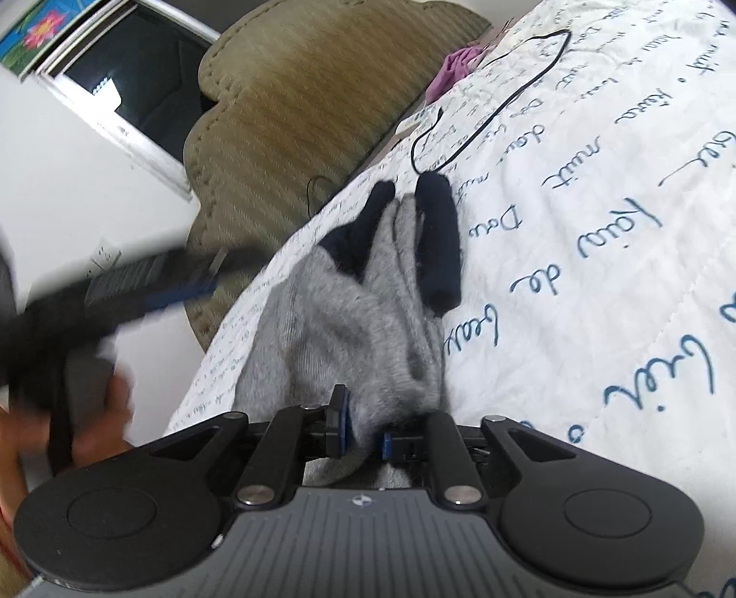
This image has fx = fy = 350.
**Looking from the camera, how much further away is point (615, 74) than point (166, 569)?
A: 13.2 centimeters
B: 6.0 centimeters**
A

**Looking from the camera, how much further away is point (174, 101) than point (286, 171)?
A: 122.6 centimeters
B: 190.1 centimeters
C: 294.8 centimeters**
B

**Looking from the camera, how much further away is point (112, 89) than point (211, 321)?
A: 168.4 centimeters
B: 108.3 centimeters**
B

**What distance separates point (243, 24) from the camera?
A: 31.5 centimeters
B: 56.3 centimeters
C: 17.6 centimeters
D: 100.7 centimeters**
D

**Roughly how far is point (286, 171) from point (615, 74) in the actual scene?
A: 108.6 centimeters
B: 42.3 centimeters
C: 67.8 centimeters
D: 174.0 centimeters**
A

